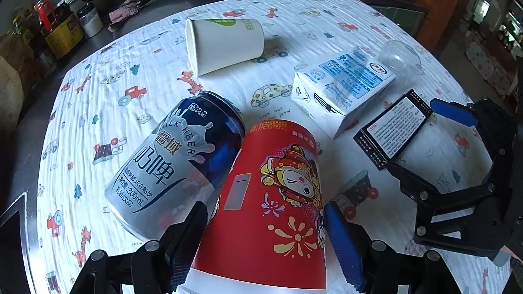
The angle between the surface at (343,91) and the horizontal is 4°.
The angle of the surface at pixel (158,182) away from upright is 72°.
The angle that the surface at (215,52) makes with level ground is 83°.
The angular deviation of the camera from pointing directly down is 29°.
